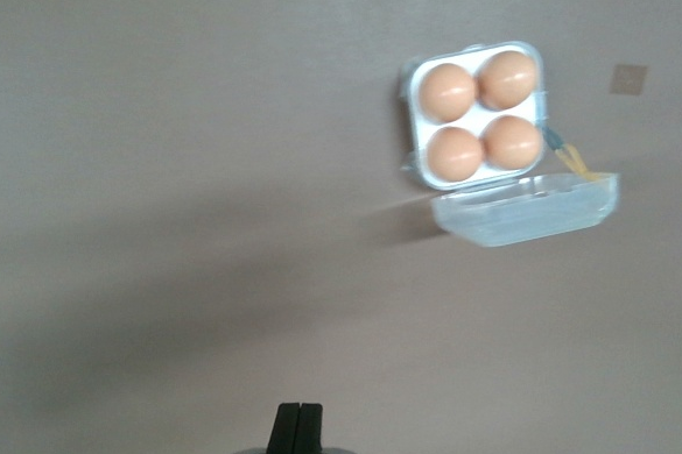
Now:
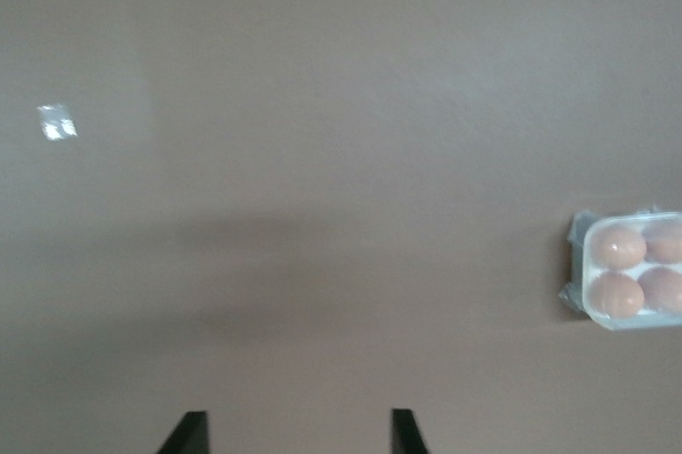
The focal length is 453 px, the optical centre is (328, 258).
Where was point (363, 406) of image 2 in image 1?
[200, 327]
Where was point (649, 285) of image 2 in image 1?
[489, 137]
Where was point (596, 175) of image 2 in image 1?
[421, 11]
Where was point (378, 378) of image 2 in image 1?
[209, 293]
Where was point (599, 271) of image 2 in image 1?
[432, 127]
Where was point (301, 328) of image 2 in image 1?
[104, 244]
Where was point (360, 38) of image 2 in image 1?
out of view
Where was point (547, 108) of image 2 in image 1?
out of view
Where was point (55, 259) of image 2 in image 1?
out of view
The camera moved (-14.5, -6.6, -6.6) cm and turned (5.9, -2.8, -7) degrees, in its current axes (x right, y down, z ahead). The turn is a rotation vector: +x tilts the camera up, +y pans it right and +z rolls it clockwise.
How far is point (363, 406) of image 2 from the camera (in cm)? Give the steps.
Same point in image 1: (200, 327)
Lens distortion: small
Without the rotation = (200, 327) rotated by (-5.9, 2.8, 7) degrees = (211, 359)
Parallax in x = 211 - 363 = -152 px
Pixels from centre = 211 - 328 = -117 px
Depth = (focal length * move right - pixels from centre * move ahead) / parallax = (453 * (-14.5) - (-117) * (-6.6)) / (-152) = (-6568.5 - 772.2) / (-152) = -7340.7 / (-152) = 48.3 cm
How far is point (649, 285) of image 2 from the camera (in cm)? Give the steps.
Same point in image 1: (489, 137)
Lens distortion: small
Without the rotation = (489, 137) rotated by (-5.9, 2.8, 7) degrees = (522, 206)
Parallax in x = 522 - 649 = -127 px
Pixels from centre = 522 - 328 = 194 px
Depth = (focal length * move right - pixels from centre * move ahead) / parallax = (453 * (-14.5) - 194 * (-6.6)) / (-127) = (-6568.5 - (-1280.4)) / (-127) = -5288.1 / (-127) = 41.6 cm
